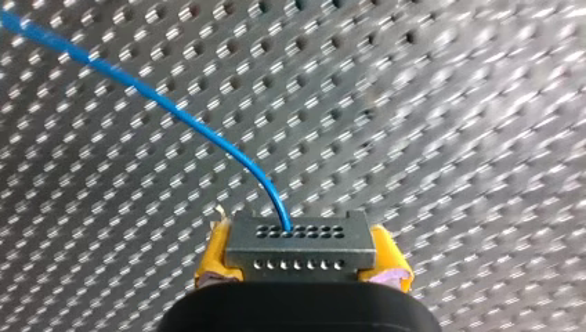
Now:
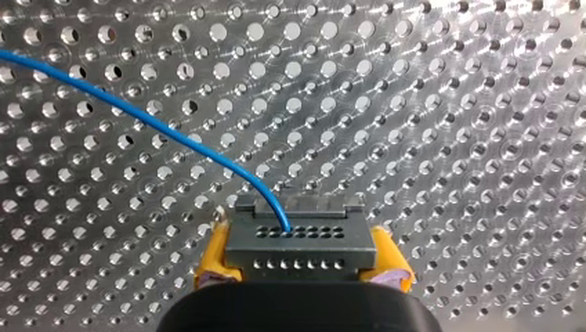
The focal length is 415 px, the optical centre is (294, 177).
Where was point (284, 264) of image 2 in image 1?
moved
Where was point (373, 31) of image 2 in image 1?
out of view
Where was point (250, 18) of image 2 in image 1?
out of view
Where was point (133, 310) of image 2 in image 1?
out of view
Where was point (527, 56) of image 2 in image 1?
out of view
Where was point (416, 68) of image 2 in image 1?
out of view
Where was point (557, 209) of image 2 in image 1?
out of view
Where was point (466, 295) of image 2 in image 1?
out of view
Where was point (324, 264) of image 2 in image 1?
moved
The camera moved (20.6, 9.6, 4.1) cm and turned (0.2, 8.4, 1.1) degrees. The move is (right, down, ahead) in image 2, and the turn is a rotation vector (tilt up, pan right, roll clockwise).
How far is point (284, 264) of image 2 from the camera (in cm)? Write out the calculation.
In image 1: it moved, so can't triangulate
Depth by eye ≈ 11.5 cm
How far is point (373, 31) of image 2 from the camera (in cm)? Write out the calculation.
In image 1: out of view, so can't triangulate
Depth by eye ≈ 22.8 cm
